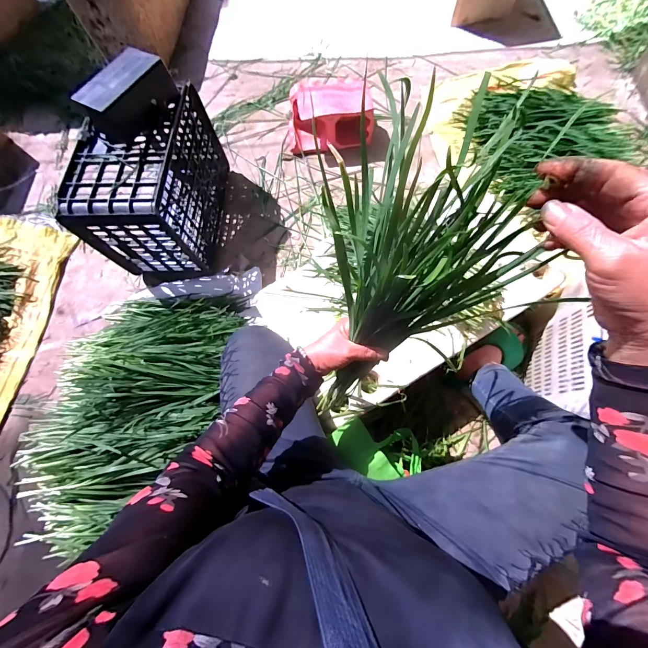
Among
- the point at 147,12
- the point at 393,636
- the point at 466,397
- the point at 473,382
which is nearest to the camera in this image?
the point at 393,636

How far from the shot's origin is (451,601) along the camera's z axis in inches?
7.30

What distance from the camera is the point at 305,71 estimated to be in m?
1.256

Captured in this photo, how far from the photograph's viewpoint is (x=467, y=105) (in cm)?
108.6

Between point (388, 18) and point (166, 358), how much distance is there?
1707 mm

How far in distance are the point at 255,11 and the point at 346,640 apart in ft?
6.871

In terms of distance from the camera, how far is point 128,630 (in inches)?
5.80

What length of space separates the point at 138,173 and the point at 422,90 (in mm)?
1134

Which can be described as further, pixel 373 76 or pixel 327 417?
pixel 373 76

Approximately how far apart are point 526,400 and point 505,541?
0.252m

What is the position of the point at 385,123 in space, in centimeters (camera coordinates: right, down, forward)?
(23.9, -77.4, 113.0)

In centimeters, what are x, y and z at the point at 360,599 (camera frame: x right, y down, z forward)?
(2.4, 18.1, 19.2)

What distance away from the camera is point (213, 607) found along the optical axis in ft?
0.541

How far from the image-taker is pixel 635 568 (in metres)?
0.217

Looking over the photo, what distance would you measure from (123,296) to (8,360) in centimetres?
37.8

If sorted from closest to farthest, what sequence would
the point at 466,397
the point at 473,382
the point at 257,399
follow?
the point at 257,399, the point at 473,382, the point at 466,397

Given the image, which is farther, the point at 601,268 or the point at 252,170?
the point at 252,170

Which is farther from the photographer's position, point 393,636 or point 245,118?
point 245,118

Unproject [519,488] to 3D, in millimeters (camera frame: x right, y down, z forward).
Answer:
(266, 223, 398)

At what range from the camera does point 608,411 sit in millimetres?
239

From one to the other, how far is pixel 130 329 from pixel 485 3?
176.8 cm

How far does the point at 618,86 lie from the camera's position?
1082 millimetres

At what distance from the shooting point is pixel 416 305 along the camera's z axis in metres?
0.337
